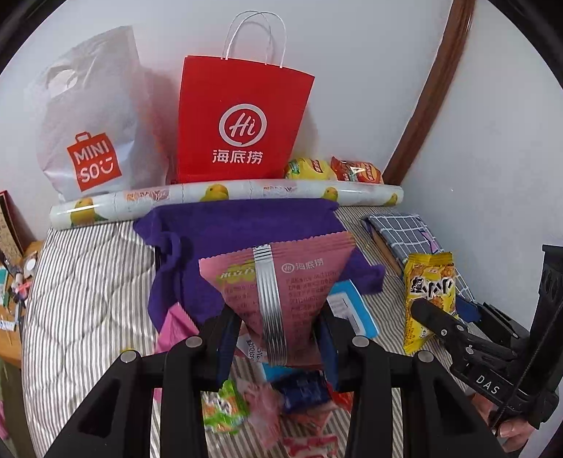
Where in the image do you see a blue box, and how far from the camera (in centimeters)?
[349, 310], 25.7 centimeters

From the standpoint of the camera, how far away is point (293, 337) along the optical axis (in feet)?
0.301

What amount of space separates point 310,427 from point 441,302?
199 mm

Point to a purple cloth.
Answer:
(243, 229)

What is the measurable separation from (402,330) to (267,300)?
0.348 meters

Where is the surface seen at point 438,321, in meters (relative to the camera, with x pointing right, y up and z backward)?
(0.121, -0.068, -0.129)

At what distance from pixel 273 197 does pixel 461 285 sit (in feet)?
1.695

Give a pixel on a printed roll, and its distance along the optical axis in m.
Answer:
[225, 197], 0.384 m

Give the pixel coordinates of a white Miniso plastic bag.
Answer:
(94, 127)

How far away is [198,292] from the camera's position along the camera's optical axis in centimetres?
27.9

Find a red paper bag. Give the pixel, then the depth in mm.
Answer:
[240,124], 358 mm

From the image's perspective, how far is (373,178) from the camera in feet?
2.081

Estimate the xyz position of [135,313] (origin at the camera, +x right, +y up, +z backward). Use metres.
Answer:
(-0.192, -0.109, -0.233)

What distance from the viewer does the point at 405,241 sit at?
463mm

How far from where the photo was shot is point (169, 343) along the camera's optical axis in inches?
7.32

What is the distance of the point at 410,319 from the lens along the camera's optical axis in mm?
155

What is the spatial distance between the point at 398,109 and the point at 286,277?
73.2 centimetres

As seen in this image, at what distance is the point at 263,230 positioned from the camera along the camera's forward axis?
0.403m

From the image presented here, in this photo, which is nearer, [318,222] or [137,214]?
[137,214]

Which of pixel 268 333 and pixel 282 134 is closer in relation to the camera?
pixel 268 333

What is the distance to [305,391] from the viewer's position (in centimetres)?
18.6

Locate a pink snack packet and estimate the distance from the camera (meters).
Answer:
(280,280), 0.093 meters
